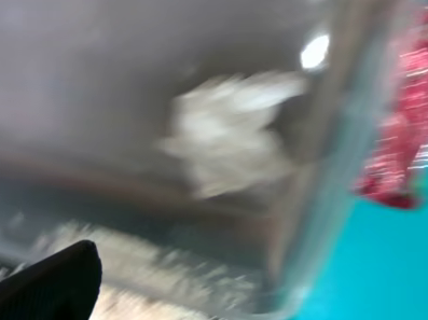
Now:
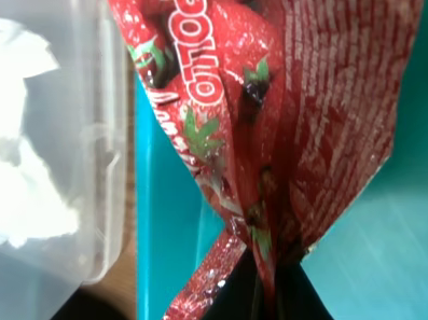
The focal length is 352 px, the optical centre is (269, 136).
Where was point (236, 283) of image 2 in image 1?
on the gripper
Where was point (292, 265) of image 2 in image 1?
on the gripper
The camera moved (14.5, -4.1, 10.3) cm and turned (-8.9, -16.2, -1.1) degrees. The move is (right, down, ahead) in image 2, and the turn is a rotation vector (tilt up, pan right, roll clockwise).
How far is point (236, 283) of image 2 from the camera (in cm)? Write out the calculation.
Match in image 1: it moves with the camera, so can't triangulate
Estimated depth ≈ 6.9 cm
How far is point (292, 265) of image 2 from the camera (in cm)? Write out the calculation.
Match in image 1: it moves with the camera, so can't triangulate
Estimated depth ≈ 7.8 cm
